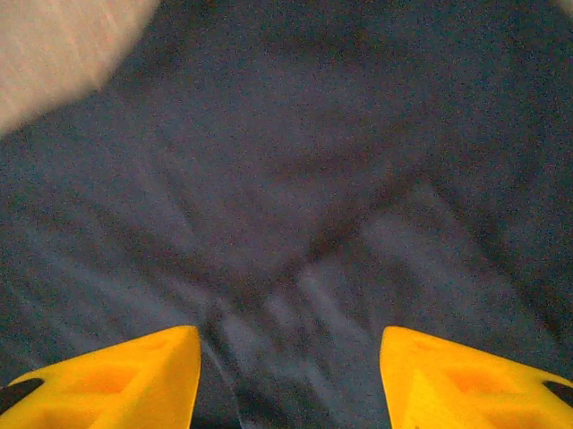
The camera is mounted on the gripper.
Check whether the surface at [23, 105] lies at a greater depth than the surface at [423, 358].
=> yep
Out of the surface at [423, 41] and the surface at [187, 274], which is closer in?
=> the surface at [423, 41]
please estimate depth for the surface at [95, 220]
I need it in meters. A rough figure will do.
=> 0.25 m
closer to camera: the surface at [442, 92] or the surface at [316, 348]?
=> the surface at [442, 92]
